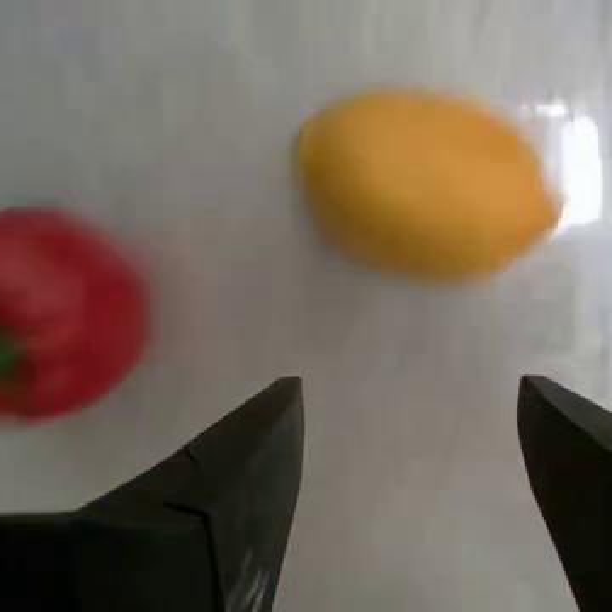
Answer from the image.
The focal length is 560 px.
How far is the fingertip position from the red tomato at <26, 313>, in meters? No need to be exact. 0.12 meters
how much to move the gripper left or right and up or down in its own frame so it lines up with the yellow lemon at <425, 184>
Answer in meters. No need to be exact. right 0.01 meters, then up 0.03 meters
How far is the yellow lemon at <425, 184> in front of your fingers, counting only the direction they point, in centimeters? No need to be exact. 8 centimeters
